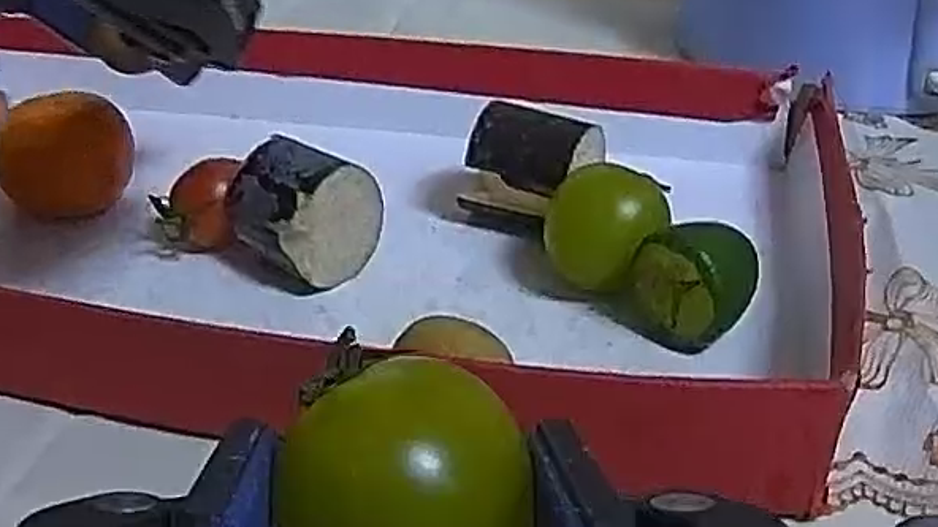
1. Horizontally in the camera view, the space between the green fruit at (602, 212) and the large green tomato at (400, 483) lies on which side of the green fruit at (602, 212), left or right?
left
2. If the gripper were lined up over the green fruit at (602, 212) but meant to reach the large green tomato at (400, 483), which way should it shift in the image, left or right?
left
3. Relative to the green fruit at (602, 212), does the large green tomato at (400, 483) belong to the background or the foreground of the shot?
the foreground
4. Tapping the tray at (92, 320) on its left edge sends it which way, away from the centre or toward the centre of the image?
toward the centre
